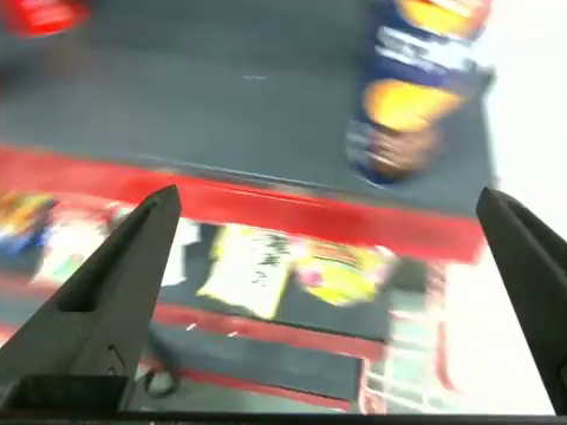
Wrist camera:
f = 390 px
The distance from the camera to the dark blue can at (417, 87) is 22.2 cm.
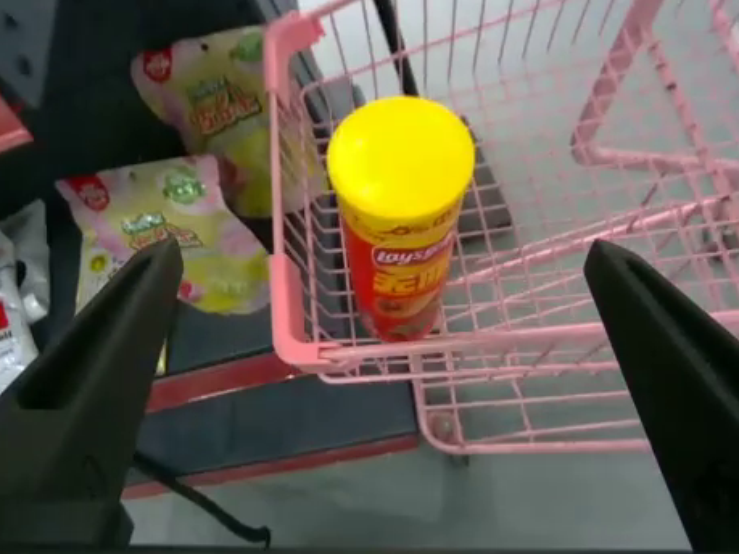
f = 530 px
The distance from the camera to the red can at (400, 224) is 24.2 cm.
